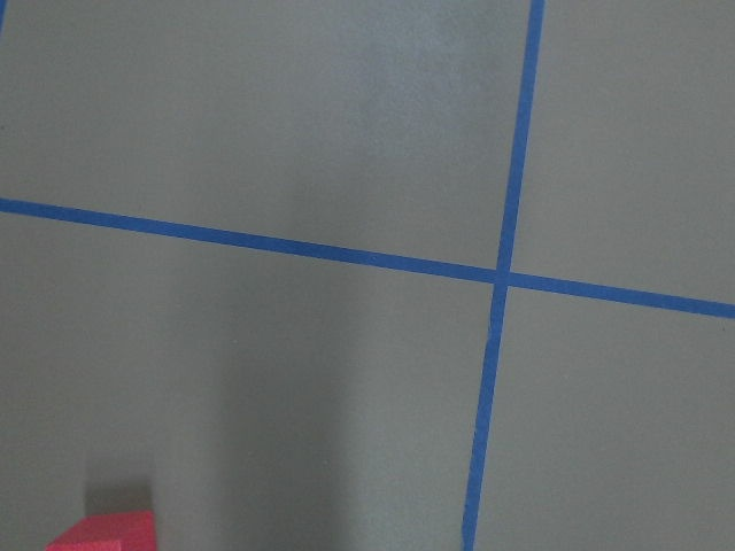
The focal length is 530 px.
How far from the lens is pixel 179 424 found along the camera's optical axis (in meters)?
0.381

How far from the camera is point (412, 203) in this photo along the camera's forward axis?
1.268 feet

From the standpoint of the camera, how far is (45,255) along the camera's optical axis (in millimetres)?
388

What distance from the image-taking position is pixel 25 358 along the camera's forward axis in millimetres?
384

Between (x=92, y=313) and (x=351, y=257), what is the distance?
0.193 meters

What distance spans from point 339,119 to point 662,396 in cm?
30.7

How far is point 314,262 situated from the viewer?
38.6 centimetres

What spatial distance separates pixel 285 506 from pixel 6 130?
1.132ft

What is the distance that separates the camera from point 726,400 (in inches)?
14.88

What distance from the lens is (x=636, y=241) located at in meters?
0.383

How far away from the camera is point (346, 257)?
38.6 cm

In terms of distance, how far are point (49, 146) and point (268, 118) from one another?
16.3 centimetres

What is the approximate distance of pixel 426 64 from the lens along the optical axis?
1.283 feet

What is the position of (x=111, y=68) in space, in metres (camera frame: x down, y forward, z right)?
(-0.153, 0.394, -0.190)

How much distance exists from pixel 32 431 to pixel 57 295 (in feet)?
0.325

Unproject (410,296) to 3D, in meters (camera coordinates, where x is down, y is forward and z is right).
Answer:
(0.017, 0.384, 0.031)

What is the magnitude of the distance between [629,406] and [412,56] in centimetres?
29.9

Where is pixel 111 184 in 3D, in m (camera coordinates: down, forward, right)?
(-0.066, 0.390, -0.188)
